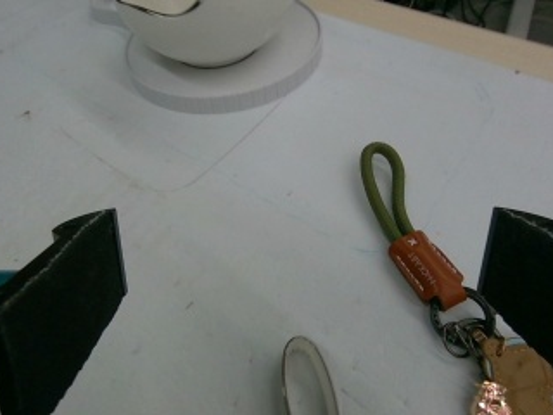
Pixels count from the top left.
How far is the spot at (500, 168) from where the picture was taken? No need to be exact. Answer: 9 inches.
How far is the spot at (469, 140) from where the picture was taken? No need to be exact. Answer: 10 inches.
How far is the spot at (275, 132) from where the picture was taken? No need to be exact. Answer: 10 inches.
How far is the spot at (280, 312) from where the picture was taken? No need to be exact. Answer: 7 inches.
